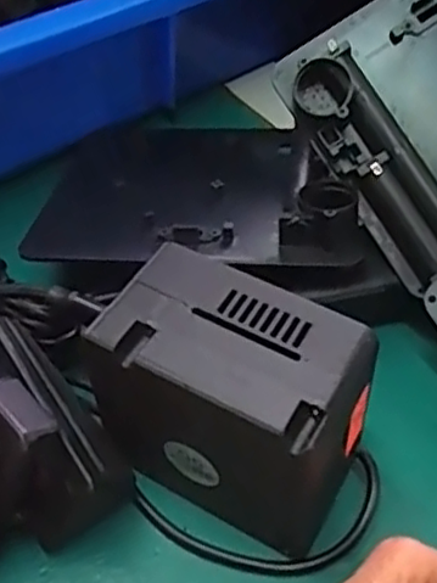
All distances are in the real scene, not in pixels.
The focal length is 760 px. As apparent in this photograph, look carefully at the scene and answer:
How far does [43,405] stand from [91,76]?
162 millimetres

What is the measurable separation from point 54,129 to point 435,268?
185 millimetres

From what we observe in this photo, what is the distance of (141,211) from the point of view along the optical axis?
306 mm

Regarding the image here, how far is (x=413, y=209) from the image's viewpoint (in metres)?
0.282

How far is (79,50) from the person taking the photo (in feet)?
1.044

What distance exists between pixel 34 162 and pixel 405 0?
188mm

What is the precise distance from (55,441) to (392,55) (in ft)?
0.627

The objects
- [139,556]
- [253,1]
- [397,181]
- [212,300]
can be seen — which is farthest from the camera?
[253,1]

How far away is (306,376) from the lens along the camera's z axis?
0.207 metres

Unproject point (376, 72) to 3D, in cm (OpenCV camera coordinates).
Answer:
(6.2, -8.6, 29.0)

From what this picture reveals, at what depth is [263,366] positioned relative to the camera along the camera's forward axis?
8.29 inches

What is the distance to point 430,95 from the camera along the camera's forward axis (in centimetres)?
29.3

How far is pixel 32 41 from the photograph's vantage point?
30.2 cm

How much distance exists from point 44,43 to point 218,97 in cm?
13.7

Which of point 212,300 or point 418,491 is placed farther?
point 418,491

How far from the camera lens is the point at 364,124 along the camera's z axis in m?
0.281

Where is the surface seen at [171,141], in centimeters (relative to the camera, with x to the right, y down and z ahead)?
(-2.3, -7.3, 36.7)

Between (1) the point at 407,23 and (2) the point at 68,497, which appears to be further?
(1) the point at 407,23

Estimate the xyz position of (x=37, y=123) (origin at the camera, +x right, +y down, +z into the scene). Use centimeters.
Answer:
(-8.2, -7.6, 34.0)

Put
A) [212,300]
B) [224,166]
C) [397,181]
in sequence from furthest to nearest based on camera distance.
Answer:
[224,166] > [397,181] > [212,300]

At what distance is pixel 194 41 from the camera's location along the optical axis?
0.374m

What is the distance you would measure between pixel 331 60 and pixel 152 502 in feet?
0.564
